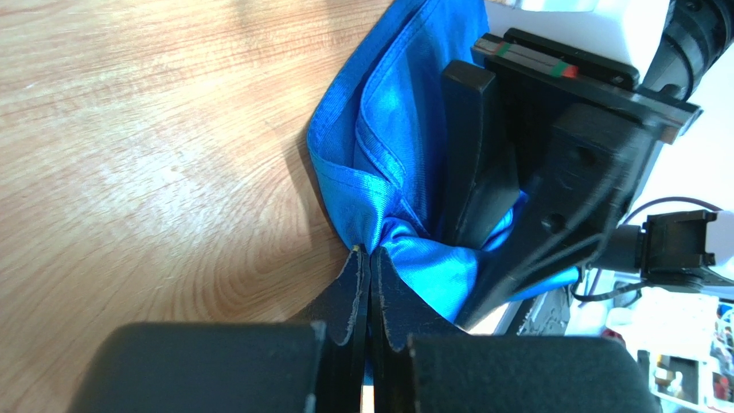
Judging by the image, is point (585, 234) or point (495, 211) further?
point (495, 211)

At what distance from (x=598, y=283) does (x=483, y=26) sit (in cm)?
45.0

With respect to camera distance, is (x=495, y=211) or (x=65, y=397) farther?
(x=495, y=211)

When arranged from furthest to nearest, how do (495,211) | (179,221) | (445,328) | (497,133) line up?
1. (495,211)
2. (497,133)
3. (179,221)
4. (445,328)

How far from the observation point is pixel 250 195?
12.1cm

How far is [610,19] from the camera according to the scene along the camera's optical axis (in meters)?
0.104

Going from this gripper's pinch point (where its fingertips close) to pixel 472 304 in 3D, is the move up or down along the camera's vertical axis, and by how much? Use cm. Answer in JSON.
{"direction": "down", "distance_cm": 2.6}

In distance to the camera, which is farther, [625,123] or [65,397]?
[625,123]

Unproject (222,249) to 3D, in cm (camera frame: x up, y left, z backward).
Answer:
(-1.2, 4.6, -11.5)

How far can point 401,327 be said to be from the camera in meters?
0.074

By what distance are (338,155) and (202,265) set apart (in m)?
0.064

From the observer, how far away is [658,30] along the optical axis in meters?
0.122

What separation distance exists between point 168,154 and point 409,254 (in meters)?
0.098

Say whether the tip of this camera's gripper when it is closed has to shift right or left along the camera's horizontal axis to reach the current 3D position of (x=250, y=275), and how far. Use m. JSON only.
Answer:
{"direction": "left", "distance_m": 0.039}

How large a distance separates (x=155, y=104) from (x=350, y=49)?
0.081 meters

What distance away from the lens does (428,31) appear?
0.561 ft

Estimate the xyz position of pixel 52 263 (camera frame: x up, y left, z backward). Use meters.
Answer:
(-0.012, 0.072, -0.083)

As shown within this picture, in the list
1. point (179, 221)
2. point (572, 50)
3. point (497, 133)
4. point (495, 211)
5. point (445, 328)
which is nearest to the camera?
point (445, 328)

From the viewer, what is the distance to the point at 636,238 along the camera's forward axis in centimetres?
44.5

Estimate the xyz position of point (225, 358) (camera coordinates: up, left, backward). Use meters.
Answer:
(-0.012, 0.012, -0.031)

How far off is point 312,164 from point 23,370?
95mm

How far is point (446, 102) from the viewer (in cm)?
14.8

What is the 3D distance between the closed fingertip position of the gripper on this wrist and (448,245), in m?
0.044

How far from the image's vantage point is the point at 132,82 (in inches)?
3.64

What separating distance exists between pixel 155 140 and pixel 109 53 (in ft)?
0.072

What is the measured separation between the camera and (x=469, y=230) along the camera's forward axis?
0.573ft

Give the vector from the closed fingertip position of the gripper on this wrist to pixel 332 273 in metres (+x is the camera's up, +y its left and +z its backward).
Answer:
(-0.007, 0.016, -0.003)
